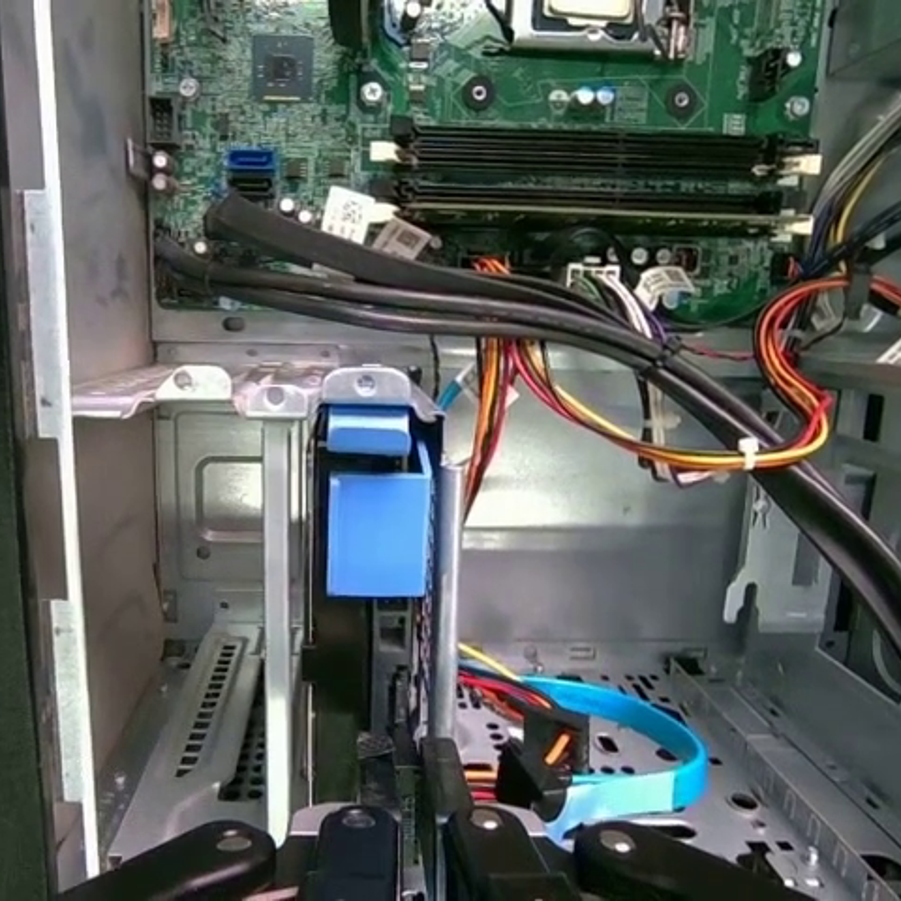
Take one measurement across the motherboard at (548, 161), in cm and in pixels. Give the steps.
Physical span: about 23.5 cm
Endpoints: (152, 161), (817, 161)
Apparent span = 817 - 152 = 665 px
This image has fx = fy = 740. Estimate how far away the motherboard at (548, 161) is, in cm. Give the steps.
Distance = focal length * physical span / apparent span = 740 * 23.5 / 665 = 26.2 cm
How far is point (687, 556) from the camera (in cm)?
32.3
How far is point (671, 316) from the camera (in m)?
0.289
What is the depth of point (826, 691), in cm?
26.3
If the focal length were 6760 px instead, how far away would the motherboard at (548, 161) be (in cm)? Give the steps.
Distance = focal length * physical span / apparent span = 6760 * 23.5 / 665 = 238.9 cm
